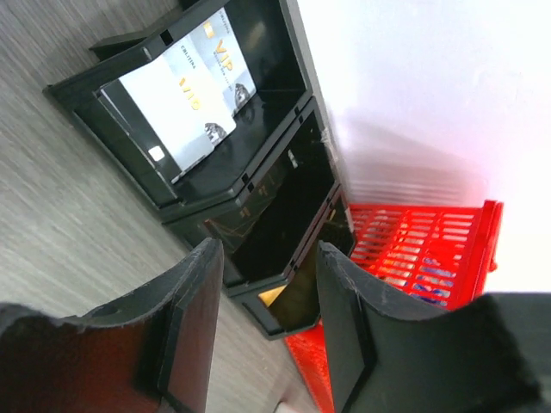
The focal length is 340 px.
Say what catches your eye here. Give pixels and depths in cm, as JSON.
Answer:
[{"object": "white-silver card", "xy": [185, 103], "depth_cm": 26.0}]

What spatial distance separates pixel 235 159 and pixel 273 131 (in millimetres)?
42

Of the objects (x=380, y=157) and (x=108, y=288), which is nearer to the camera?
(x=108, y=288)

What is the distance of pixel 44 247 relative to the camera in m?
0.23

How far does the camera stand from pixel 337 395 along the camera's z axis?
0.11 meters

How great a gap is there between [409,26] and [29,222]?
432 mm

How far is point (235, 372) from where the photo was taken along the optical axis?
1.407 ft

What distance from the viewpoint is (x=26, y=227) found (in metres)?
0.22

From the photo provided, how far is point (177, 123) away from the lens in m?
0.26

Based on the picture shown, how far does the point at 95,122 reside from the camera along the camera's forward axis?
0.20 meters

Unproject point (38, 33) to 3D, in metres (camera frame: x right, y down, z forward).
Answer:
(-0.145, -0.107, 0.204)

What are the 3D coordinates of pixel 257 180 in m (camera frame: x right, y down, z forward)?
(-0.015, -0.023, 0.276)

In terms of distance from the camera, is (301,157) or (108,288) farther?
(301,157)

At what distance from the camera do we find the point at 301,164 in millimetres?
400

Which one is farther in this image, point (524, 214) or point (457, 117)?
point (524, 214)

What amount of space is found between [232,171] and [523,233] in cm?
51.3

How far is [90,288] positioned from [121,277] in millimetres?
25

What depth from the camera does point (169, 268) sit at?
1.038ft
